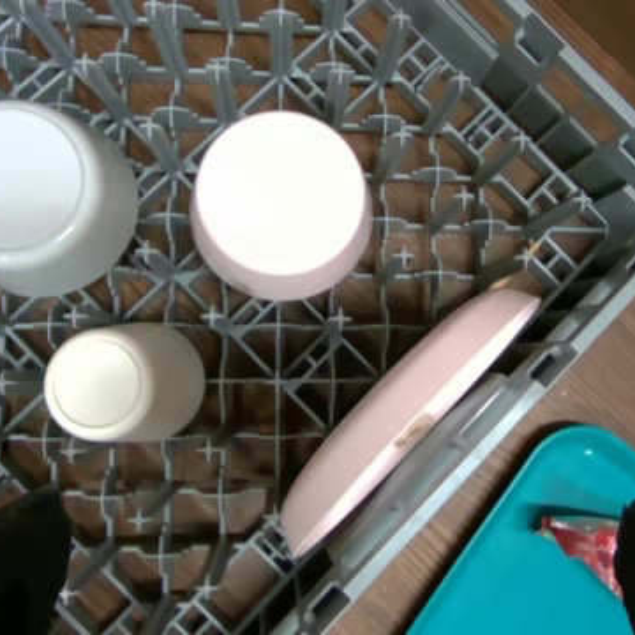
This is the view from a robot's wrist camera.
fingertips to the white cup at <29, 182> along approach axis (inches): 9.6
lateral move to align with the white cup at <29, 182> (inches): left: 6.9
